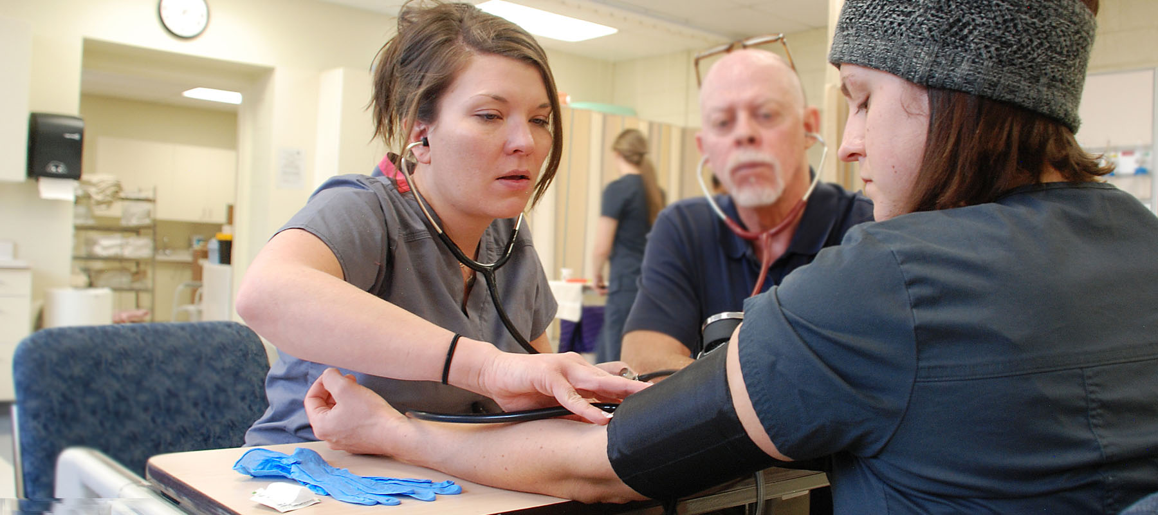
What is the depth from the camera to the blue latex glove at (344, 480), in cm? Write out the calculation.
Edges: (241, 456), (435, 499)
True size parallel to the image plane ≈ 18.6 cm
Size in the image = √((435 − 241)² + (499 − 456)²) = 199 px
Focal length ≈ 810 px
Distance from the camera = focal length × true size ÷ size in the image = 810 × 18.6 ÷ 199 = 75.7 cm
